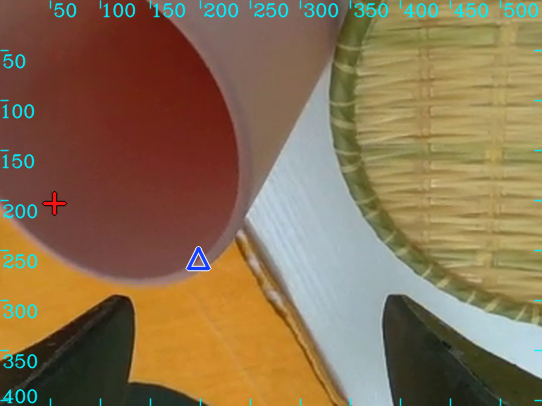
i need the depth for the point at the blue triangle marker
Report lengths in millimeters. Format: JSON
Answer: {"estimate_mm": 153}
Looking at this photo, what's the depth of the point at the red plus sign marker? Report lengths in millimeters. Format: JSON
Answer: {"estimate_mm": 175}
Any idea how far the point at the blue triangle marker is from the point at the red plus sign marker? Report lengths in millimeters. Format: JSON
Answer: {"estimate_mm": 52}
